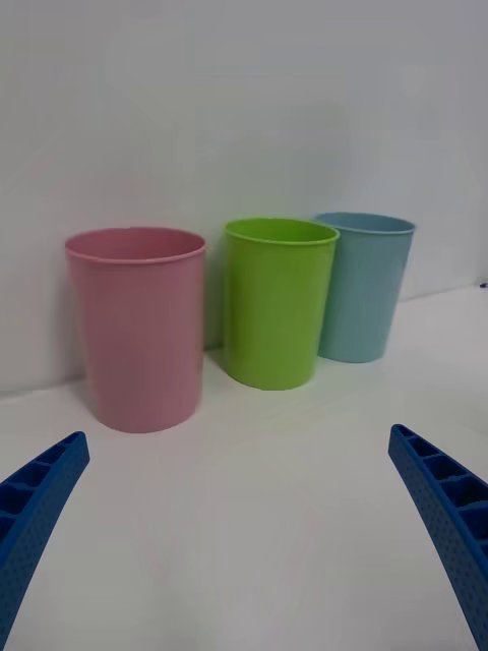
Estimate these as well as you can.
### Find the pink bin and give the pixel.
(138, 328)

